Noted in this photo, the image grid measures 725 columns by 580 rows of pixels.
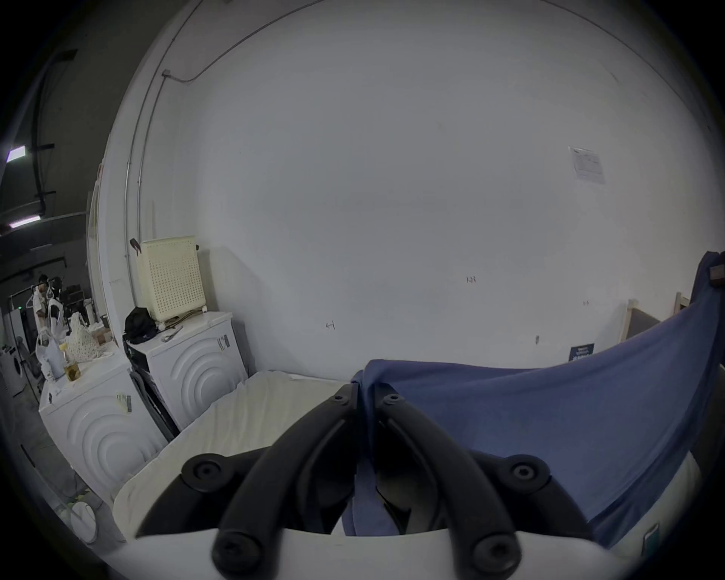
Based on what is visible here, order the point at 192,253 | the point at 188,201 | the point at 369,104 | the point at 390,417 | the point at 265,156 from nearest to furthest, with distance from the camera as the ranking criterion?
the point at 390,417, the point at 369,104, the point at 265,156, the point at 192,253, the point at 188,201

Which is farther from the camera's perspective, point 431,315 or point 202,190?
point 202,190

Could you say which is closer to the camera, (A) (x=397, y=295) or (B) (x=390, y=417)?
(B) (x=390, y=417)

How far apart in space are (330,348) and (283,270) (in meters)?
0.464

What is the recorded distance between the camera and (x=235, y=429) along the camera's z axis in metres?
0.623

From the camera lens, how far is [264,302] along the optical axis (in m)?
1.138

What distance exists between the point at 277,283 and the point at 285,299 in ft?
0.315

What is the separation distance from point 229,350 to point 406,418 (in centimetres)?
127.9

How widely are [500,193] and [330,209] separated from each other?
2.367 ft

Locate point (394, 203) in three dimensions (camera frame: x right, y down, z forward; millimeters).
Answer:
(126, -353, 819)

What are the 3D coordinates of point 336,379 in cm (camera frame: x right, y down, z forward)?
(-14.2, 47.7, 108.9)

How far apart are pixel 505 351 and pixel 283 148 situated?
1448 mm

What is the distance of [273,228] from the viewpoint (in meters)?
1.013

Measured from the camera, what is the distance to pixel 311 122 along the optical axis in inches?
32.45

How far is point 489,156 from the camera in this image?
25.85 inches

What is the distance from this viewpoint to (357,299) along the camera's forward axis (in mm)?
958

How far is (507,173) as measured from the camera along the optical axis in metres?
0.651

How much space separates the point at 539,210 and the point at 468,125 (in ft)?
1.488

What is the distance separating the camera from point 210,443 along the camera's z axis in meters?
0.528

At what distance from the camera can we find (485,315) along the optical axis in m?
0.804

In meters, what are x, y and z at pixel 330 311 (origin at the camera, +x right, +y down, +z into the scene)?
(-0.155, 0.100, 1.013)

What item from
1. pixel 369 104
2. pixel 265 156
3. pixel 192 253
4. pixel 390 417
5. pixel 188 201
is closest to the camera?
pixel 390 417

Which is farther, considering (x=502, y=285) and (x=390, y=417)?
(x=502, y=285)
